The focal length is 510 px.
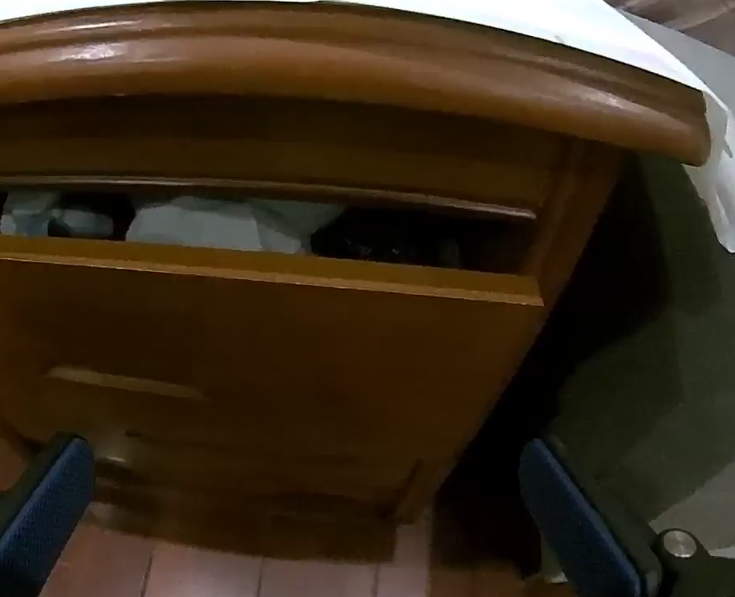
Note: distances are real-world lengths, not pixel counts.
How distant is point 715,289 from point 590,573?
0.740ft

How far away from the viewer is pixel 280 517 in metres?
0.512

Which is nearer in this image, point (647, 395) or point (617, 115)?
point (617, 115)

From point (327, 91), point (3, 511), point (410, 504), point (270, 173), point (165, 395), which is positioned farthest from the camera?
point (410, 504)

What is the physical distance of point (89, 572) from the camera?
0.431 m

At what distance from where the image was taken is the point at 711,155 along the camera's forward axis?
15.1 cm

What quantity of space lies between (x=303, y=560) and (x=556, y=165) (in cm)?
46.3

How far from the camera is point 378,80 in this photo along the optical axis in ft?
0.441

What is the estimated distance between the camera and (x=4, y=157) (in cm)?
18.1

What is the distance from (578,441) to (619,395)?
6.6 cm

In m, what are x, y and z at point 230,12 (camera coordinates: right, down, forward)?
(-0.037, -0.082, 0.124)

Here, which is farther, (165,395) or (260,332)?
(165,395)

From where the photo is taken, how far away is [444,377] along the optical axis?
0.276 m

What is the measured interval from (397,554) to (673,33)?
0.594 meters

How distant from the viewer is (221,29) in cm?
12.6

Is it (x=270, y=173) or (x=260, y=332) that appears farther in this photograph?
(x=260, y=332)

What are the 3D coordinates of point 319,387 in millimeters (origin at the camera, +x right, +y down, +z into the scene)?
(-27, 52, 288)

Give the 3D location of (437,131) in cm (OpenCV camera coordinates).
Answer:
(2.7, -6.2, 18.0)

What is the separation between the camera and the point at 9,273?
0.213 meters

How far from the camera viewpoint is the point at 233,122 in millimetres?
177

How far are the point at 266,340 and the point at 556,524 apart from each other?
184 mm

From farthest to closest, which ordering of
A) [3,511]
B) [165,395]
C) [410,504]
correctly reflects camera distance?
[410,504] > [165,395] > [3,511]

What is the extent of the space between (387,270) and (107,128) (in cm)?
13.6
